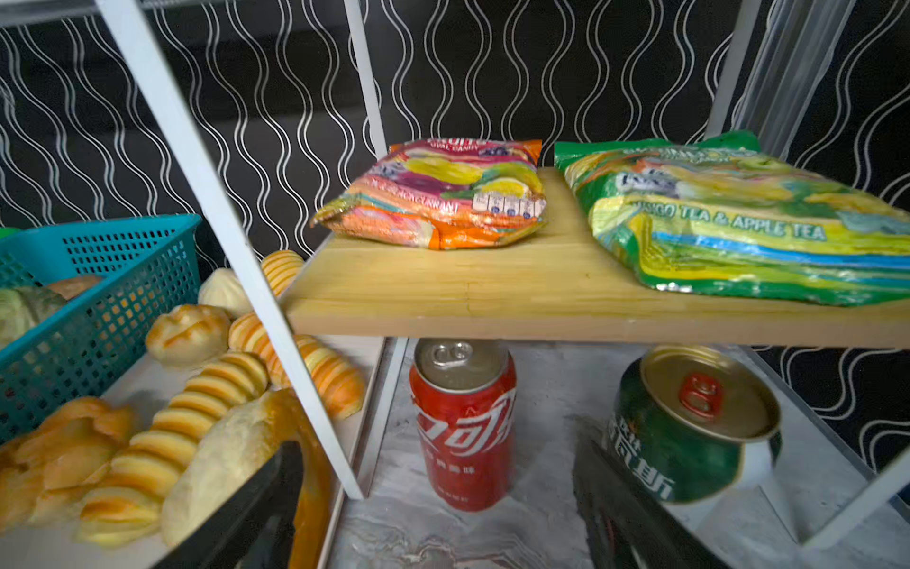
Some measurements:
Which side of the green packet at [738, 222], right or left in the image, would need padding to protect it from a sideways knock against the orange-red packet at [439, 197]?
Options: left | right
left
If you nudge a selection box from the green can at [690, 423] to the orange-red packet at [439, 197] on this image using arrow keys, do you press right or left?
Options: right | left
left
With the camera turning rightward, would whatever is at the centre of the current view leave the shot later or earlier than the green can at [690, 423]?
Options: later | earlier
earlier
